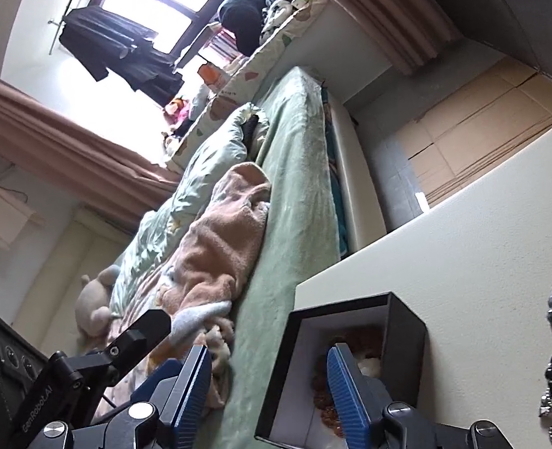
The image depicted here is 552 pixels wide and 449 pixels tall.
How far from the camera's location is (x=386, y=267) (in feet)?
0.896

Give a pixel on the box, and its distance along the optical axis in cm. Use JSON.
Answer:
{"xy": [406, 324], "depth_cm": 18.0}

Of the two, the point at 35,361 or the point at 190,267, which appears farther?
the point at 190,267

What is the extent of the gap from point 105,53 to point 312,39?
136.5 centimetres

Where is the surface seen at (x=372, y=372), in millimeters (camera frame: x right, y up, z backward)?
(68, -99, -183)

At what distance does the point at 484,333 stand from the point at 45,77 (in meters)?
2.848

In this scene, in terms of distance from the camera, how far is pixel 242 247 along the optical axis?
0.510 meters

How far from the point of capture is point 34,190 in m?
1.968

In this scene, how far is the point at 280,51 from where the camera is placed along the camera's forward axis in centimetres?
142.3

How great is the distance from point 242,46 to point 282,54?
0.318 metres

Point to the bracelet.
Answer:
(322,402)

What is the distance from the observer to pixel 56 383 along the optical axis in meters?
0.094

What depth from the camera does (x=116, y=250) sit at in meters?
2.216

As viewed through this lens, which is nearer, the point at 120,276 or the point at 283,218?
the point at 283,218

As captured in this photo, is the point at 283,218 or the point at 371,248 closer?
the point at 371,248

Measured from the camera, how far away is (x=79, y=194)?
1973mm

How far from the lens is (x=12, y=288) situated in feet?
4.991

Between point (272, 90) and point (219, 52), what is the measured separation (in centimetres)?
104.6

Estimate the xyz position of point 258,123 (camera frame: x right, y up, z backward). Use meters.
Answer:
(-0.055, 0.329, -0.956)
